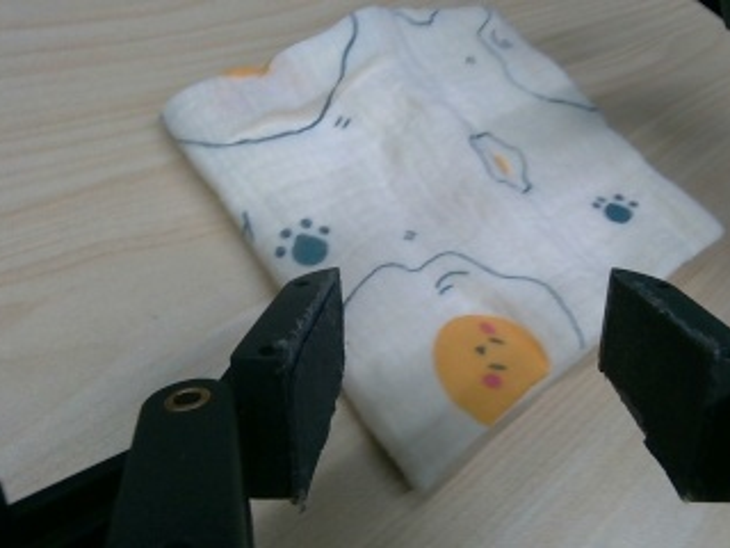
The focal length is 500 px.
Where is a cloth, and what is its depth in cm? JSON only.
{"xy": [409, 156], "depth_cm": 16.7}
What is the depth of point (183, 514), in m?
0.047
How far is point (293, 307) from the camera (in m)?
0.082
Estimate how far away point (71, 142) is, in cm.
15.3
